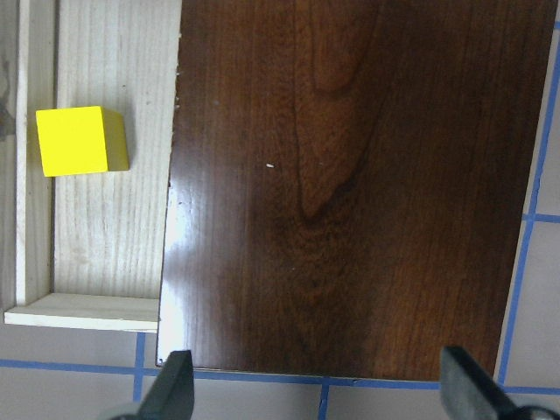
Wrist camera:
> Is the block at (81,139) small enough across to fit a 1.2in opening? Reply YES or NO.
NO
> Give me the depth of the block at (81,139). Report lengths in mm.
It's 302mm away.
